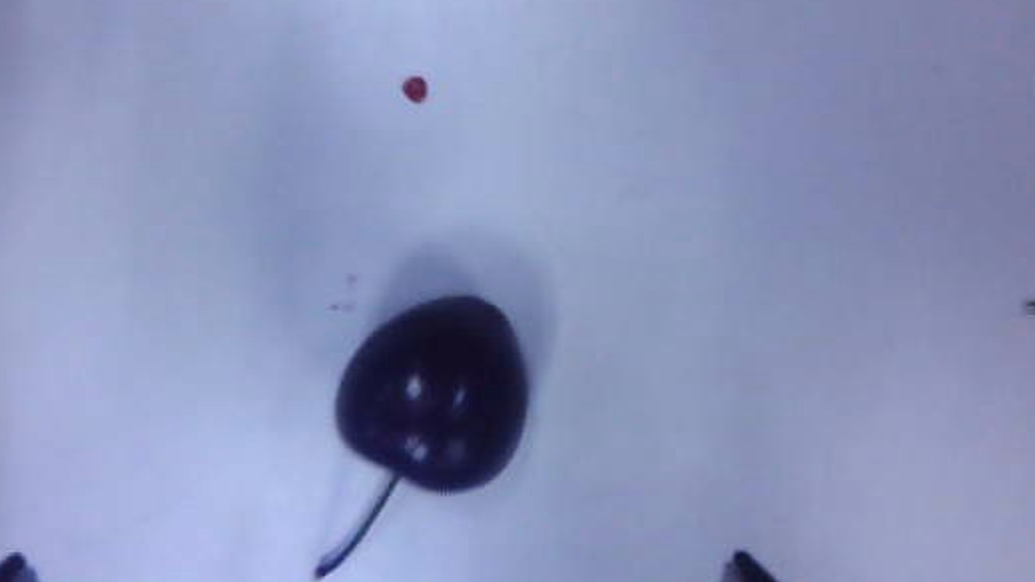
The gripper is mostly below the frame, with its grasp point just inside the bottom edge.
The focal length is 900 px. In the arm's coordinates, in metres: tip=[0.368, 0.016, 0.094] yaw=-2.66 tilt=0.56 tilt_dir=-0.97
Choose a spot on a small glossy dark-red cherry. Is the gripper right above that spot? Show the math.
Small glossy dark-red cherry: pixel (435, 393)
Spot straight below the gripper: (429, 454)
Offset right in the image ≈ 0.000 m
Offset up in the image ≈ 0.009 m
Image right, in the arm's axes = (cos(yaw), sin(yaw)) = (cos(-2.66), sin(-2.66)) = (-0.886, -0.463)
Image up, in the arm's axes = (-sin(yaw), cos(yaw)) = (0.463, -0.886)
Move = offset right × image right + offset up × image up = 0.000 × (-0.886, -0.463) + 0.009 × (0.463, -0.886) = (0.004, -0.008) m
Target = tip + move = (0.368, 0.016) + (0.004, -0.008) = (0.372, 0.008) m
Length of the move = √(0.004² + (-0.008)²) = 0.009 m
Lined up (within 0.02 m)? 0.009 < 0.02, so yes
